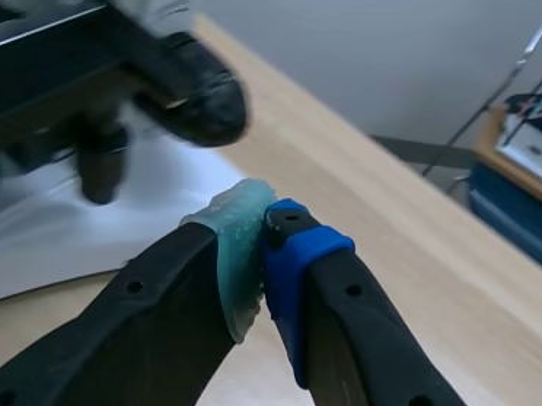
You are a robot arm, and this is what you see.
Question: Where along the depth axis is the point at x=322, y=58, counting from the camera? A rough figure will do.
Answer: 137 cm

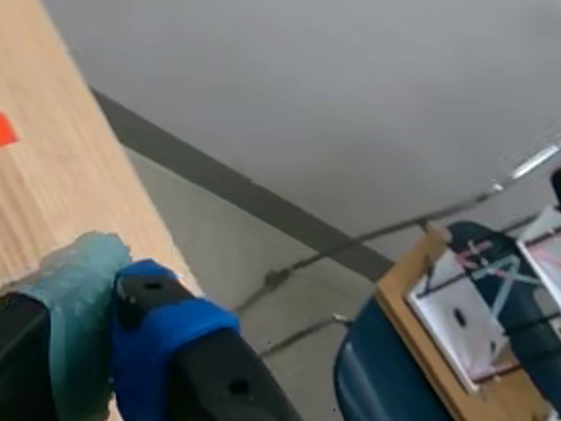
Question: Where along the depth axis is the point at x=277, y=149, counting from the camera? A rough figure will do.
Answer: 144 cm

